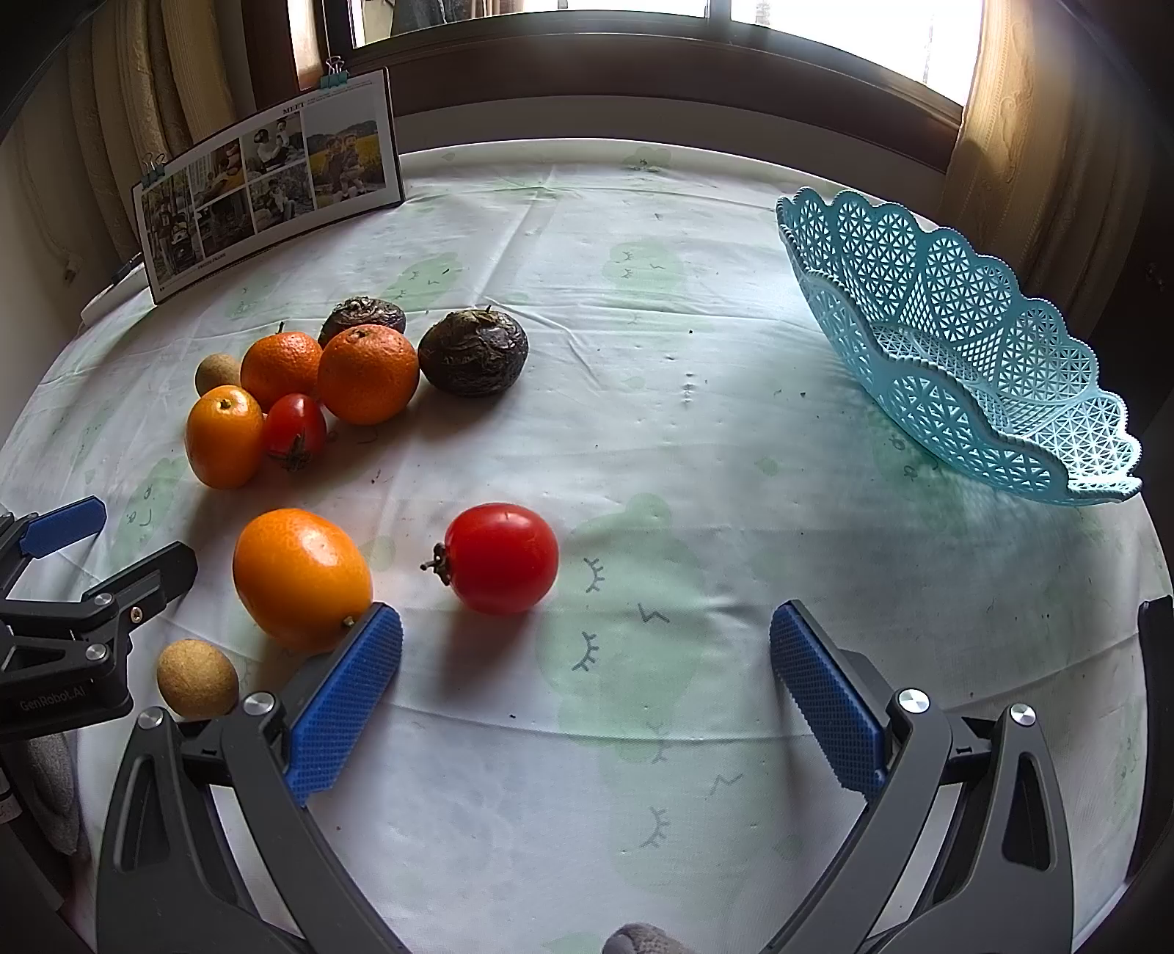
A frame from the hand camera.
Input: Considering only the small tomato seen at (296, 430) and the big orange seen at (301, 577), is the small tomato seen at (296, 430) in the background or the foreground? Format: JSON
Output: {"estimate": "the background"}
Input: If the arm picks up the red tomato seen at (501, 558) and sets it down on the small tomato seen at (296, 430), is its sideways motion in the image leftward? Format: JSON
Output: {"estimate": "yes"}
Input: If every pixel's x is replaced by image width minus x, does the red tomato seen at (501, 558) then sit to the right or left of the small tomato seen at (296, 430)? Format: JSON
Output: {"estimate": "left"}
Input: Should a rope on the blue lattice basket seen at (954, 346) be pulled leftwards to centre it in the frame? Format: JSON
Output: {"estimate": "yes"}
